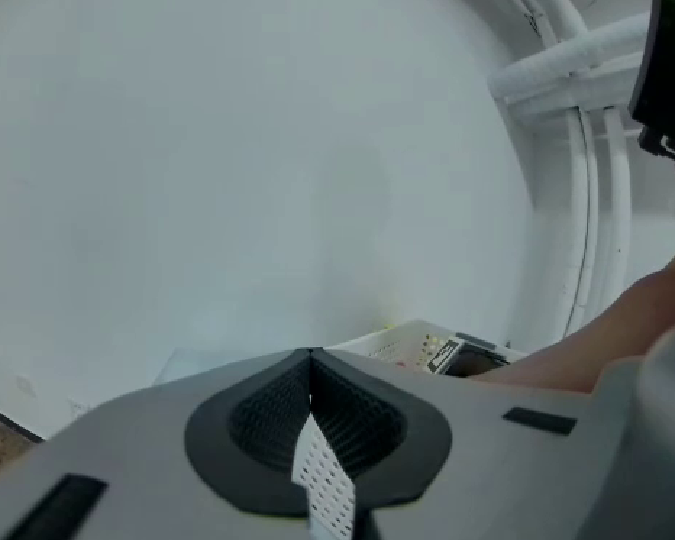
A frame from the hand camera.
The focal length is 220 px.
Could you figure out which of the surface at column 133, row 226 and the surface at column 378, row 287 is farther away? surface at column 378, row 287
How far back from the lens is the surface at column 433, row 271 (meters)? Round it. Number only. 0.69
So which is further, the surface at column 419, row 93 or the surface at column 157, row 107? surface at column 419, row 93
